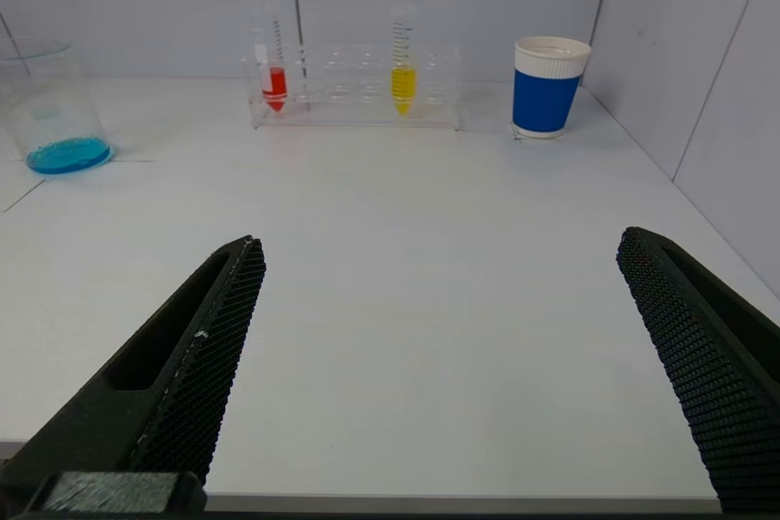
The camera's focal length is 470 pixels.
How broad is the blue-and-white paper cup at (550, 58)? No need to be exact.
6 centimeters
